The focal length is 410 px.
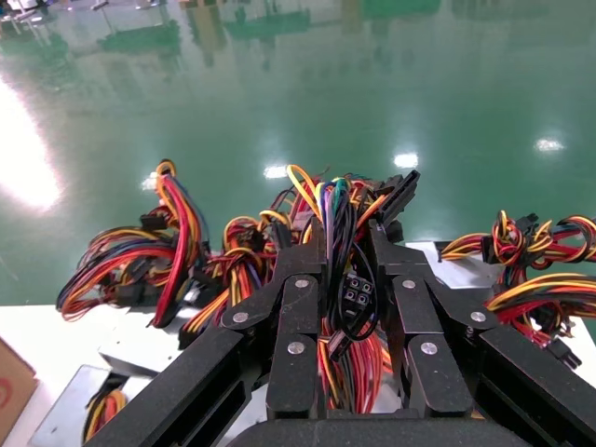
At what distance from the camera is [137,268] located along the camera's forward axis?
15.86 inches

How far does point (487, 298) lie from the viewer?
13.95 inches

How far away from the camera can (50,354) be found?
561 mm

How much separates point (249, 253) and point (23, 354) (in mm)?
434

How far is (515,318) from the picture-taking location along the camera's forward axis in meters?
0.305

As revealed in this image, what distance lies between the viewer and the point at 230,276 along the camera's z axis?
1.152ft

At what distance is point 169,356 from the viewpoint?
350mm

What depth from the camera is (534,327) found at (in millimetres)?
309

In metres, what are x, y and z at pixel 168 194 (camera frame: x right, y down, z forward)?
(-0.118, -0.027, 0.377)

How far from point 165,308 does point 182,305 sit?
0.076 feet

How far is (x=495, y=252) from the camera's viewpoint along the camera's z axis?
33.4 centimetres

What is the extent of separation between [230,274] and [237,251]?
0.024 m

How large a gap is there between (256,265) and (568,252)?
10.64 inches

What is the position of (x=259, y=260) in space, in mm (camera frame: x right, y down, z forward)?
(-32, 31, 341)

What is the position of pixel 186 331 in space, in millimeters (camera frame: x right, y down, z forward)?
(-88, 87, 326)

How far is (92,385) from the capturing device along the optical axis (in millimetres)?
341

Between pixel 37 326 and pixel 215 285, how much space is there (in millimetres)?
413
